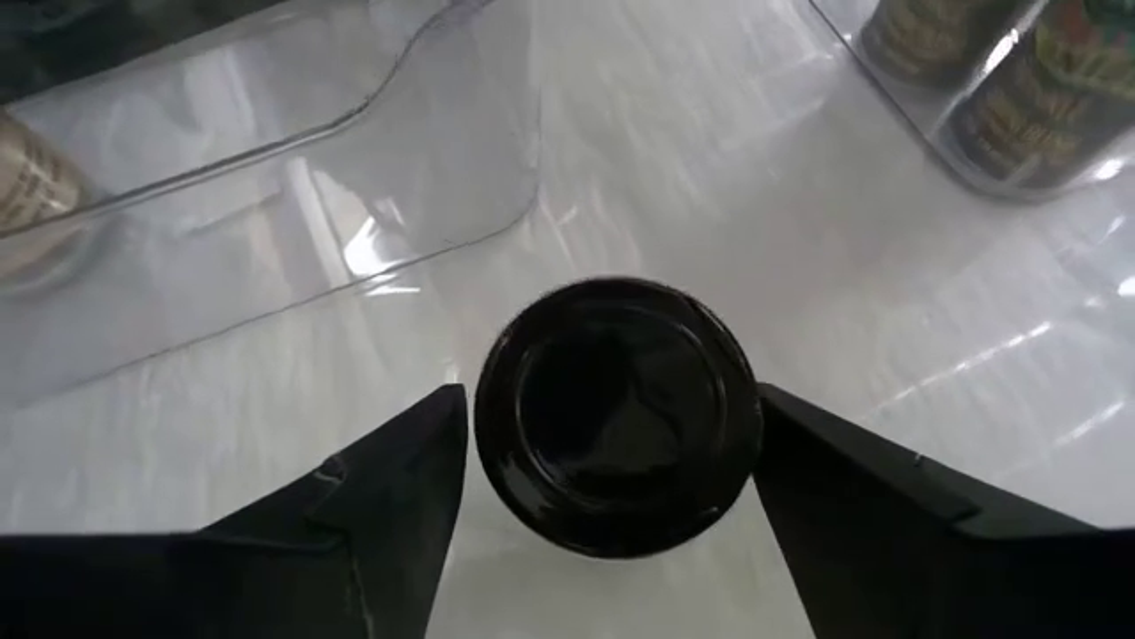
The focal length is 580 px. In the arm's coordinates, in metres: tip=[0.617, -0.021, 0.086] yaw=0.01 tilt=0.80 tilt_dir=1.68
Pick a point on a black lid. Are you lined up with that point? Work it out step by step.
Black lid: at (621, 414)
Going straight down, the gripper lands at: (620, 416)
Gap right in the image ≈ 0.001 m
Gap up in the image ≈ -0.005 m
Image right, in the arm's axes = (cos(yaw), sin(yaw)) = (cos(0.01), sin(0.01)) = (1.000, 0.010)
Image up, in the arm's axes = (-sin(yaw), cos(yaw)) = (-0.010, 1.000)
Move = gap right × image right + gap up × image up = 0.001 × (1.000, 0.010) + (-0.005) × (-0.010, 1.000) = (0.001, -0.005) m
Target = tip + move = (0.617, -0.021) + (0.001, -0.005) = (0.618, -0.026) m
Length of the move = √(0.001² + (-0.005)²) = 0.005 m
Lined up (within 0.02 m)? 0.005 < 0.02, so yes
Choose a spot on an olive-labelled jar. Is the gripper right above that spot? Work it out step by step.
Olive-labelled jar: at (1047, 112)
Going straight down, the gripper lands at: (620, 416)
Gap right in the image ≈ 0.141 m
Gap up in the image ≈ 0.109 m
Image right, in the arm's axes = (cos(yaw), sin(yaw)) = (cos(0.01), sin(0.01)) = (1.000, 0.010)
Image up, in the arm's axes = (-sin(yaw), cos(yaw)) = (-0.010, 1.000)
Move = gap right × image right + gap up × image up = 0.141 × (1.000, 0.010) + 0.109 × (-0.010, 1.000) = (0.140, 0.110) m
Target = tip + move = (0.617, -0.021) + (0.140, 0.110) = (0.757, 0.089) m
Length of the move = √(0.140² + 0.110²) = 0.178 m
Lined up (within 0.02 m)? 0.178 ≥ 0.02, so no
